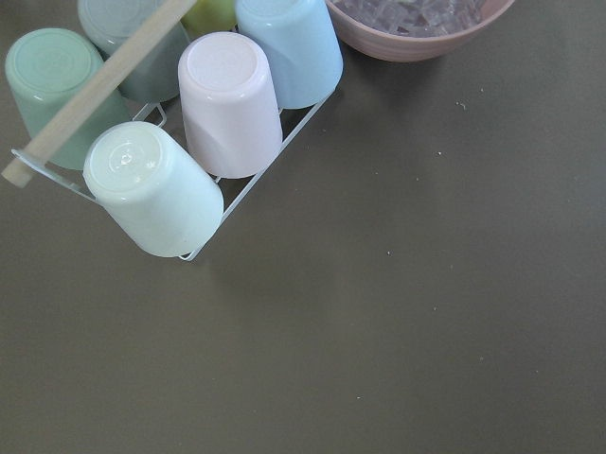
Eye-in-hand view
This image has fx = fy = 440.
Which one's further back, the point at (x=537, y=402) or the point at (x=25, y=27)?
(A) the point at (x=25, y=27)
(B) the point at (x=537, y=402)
A
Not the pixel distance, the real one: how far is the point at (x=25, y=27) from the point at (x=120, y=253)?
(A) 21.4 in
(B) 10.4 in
B
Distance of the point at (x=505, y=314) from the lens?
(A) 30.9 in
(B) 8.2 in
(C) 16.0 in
C
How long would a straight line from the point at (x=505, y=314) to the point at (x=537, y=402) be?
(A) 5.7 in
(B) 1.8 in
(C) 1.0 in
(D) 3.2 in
D
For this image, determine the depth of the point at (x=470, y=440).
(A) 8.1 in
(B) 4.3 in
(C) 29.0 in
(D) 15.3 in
D
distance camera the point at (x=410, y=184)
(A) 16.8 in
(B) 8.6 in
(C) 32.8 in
A
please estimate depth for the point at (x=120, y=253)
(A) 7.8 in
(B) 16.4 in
B
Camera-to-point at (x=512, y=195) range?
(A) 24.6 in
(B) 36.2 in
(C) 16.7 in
C
